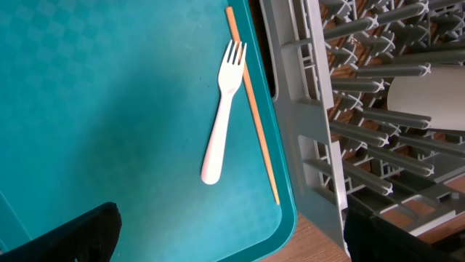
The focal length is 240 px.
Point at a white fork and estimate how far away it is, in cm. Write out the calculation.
Pixel: (231, 70)
Edges: (209, 183), (237, 42)
Apparent size = √((237 - 209)² + (183 - 42)²) = 144 px
Real size ≈ 16.0 cm
Depth = focal length · real size / apparent size = 240 · 16.0 / 144 = 26.7 cm
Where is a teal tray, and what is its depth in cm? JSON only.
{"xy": [110, 62], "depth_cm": 22.9}
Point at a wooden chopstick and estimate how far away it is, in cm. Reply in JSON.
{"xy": [229, 13], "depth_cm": 24.2}
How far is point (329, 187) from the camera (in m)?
0.239
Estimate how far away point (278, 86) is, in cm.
24.3
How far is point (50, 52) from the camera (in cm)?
21.6
